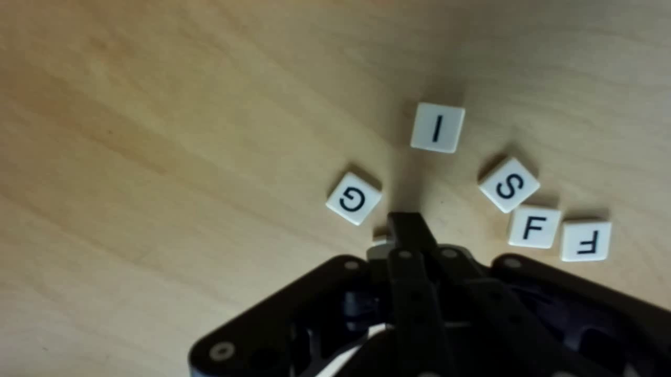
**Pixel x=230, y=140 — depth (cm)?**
16.6

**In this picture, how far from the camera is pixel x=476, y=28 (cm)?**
14.4

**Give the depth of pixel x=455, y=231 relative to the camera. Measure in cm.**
17.3

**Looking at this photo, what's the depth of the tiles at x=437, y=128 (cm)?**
15.4

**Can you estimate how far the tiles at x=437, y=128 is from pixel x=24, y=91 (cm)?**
17.6

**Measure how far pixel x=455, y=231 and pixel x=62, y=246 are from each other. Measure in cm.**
19.1

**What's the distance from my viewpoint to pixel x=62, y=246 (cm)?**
19.2

